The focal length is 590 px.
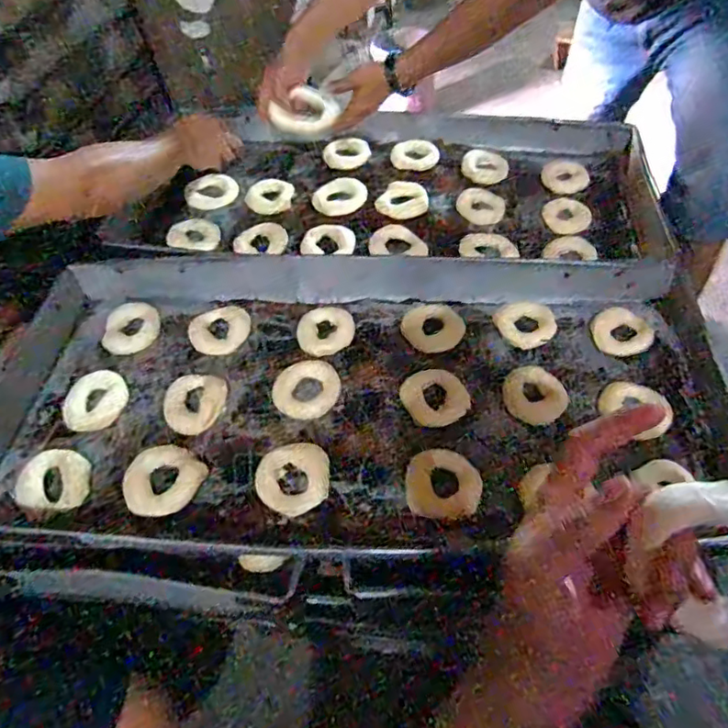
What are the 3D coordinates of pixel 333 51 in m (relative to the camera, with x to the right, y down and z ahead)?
(-0.055, -0.560, 1.015)

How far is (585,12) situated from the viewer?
1033 mm

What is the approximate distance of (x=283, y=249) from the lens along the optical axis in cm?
89.6

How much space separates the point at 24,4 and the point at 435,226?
2.145 ft

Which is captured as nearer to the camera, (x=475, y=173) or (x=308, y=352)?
(x=308, y=352)

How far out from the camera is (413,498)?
63.8 centimetres

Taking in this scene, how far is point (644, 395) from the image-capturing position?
0.676 meters

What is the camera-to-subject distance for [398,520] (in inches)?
24.67

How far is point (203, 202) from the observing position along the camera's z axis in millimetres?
978

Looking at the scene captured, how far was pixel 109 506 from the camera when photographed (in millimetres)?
666

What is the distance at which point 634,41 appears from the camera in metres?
0.950

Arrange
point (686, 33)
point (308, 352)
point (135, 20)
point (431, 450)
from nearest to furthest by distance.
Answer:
1. point (431, 450)
2. point (308, 352)
3. point (686, 33)
4. point (135, 20)

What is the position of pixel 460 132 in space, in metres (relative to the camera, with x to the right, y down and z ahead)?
(0.184, -0.444, 1.081)

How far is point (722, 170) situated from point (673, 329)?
1.174 ft

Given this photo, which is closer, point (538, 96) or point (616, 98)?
point (616, 98)

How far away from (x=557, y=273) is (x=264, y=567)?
1.668 ft

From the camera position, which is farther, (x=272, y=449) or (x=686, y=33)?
(x=686, y=33)

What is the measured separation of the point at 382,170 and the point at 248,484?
1.918 ft

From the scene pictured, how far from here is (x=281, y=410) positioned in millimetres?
708

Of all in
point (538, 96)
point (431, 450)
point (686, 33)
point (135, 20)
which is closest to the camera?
point (431, 450)

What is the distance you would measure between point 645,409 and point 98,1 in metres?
1.006

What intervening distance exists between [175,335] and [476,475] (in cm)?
44.2

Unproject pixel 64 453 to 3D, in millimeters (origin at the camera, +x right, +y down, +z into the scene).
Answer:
(-337, 98, 717)
